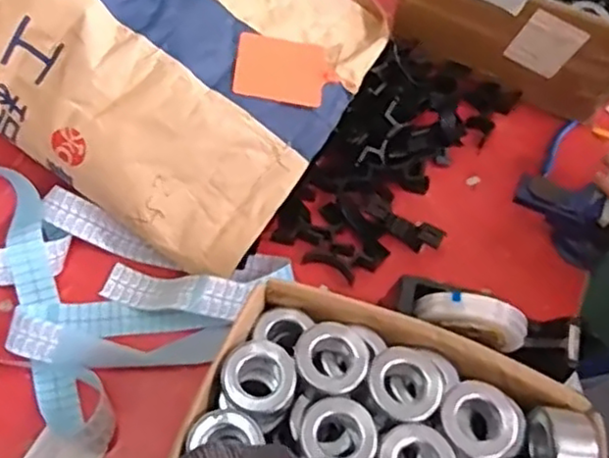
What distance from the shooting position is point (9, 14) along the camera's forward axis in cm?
70.9

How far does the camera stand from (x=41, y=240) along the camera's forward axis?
29.90 inches

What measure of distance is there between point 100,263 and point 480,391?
465 mm

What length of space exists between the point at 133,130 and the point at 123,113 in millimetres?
23

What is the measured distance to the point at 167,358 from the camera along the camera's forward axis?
74.9cm

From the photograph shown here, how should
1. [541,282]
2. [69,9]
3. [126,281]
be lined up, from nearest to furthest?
[69,9] → [126,281] → [541,282]

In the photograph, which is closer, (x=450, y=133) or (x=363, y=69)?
(x=363, y=69)

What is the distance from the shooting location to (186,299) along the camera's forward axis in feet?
2.410

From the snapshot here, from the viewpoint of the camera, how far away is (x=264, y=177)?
2.465ft

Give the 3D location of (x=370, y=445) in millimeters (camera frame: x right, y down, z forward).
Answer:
(51, 171, 536)

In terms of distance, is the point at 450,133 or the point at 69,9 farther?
the point at 450,133

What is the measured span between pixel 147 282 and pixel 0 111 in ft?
0.863

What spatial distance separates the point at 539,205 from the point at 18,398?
0.632m

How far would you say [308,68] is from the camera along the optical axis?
0.763 metres

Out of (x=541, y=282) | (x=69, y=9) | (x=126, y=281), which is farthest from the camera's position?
(x=541, y=282)

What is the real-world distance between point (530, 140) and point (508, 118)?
1.66 inches

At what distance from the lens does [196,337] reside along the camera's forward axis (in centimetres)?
75.5

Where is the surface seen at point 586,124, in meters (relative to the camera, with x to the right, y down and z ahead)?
(0.391, -0.147, 0.953)

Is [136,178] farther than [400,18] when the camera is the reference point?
No

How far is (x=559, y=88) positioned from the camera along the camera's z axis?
0.917 metres

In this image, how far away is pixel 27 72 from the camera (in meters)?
0.741

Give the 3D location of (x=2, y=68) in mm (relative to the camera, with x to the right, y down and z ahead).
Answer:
(-343, -183, 729)

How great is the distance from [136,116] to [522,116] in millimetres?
540
